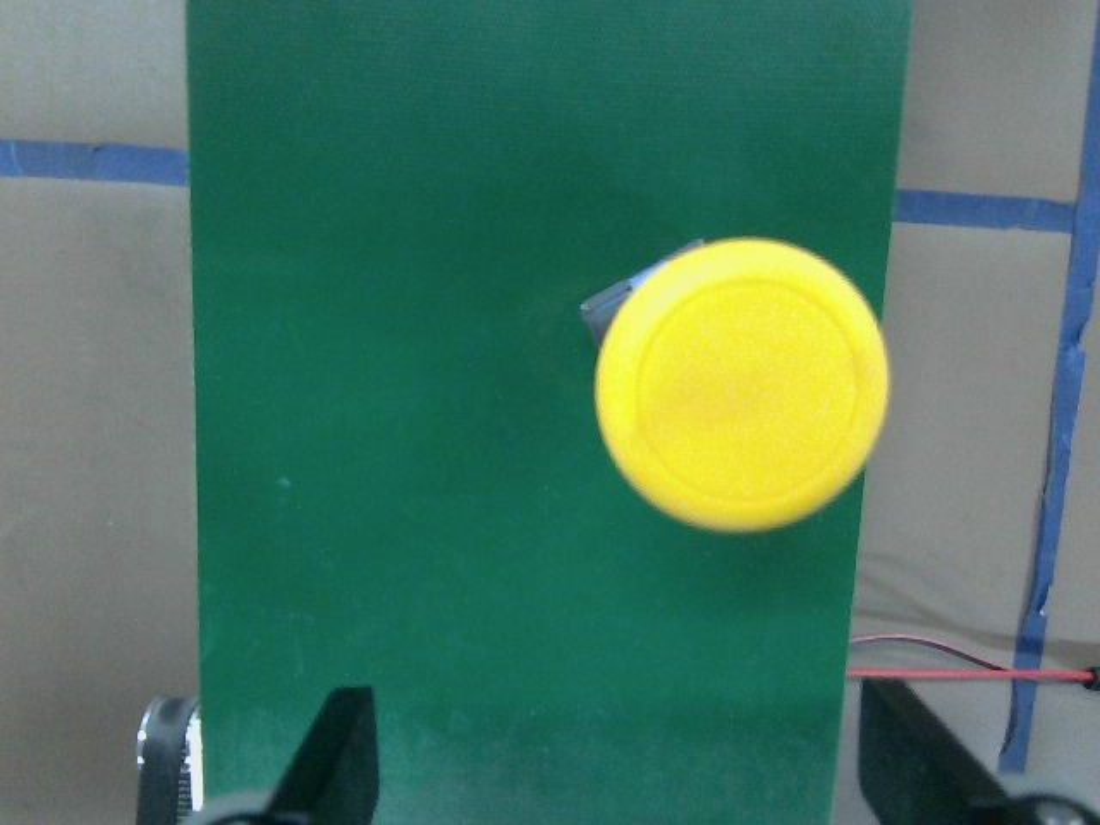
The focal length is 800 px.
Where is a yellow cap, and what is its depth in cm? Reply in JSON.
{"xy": [743, 373], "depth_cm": 13.3}
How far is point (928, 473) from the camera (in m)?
0.26
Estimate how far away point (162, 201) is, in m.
0.23
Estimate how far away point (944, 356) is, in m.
0.25
